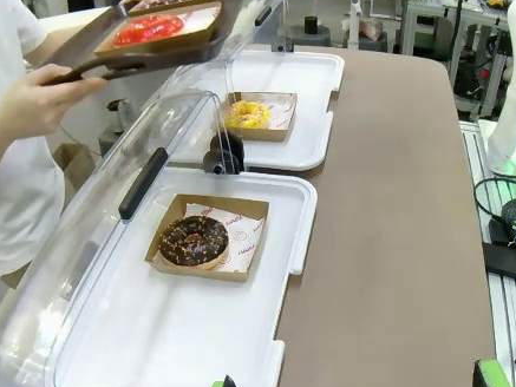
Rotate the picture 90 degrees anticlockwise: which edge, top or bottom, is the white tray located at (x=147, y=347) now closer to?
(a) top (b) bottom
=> (b)
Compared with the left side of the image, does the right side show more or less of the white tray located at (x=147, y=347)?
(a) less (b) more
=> (a)
